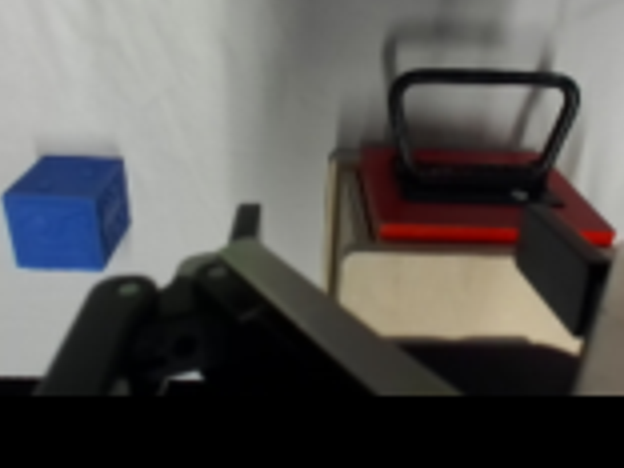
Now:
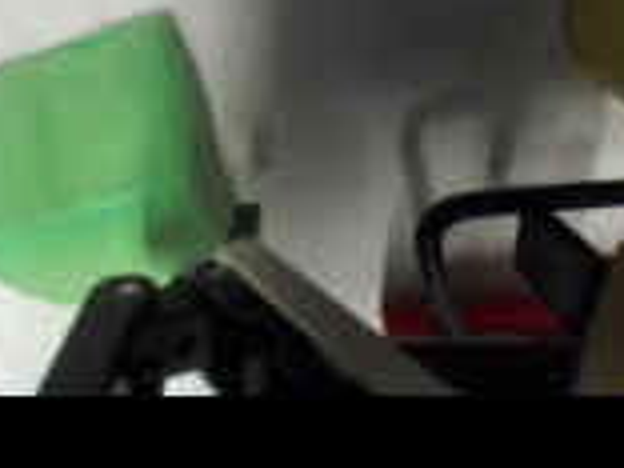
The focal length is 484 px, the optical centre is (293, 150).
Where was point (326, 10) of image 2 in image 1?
out of view
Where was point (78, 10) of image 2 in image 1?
out of view
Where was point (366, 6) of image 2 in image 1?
out of view
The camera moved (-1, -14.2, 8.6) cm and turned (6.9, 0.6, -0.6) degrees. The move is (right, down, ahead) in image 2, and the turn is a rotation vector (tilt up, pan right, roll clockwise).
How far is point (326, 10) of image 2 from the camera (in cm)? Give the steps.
Match in image 1: out of view, so can't triangulate
Depth by eye ≈ 16.8 cm
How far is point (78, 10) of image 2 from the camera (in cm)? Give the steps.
Match in image 1: out of view, so can't triangulate
Depth by eye ≈ 16.8 cm
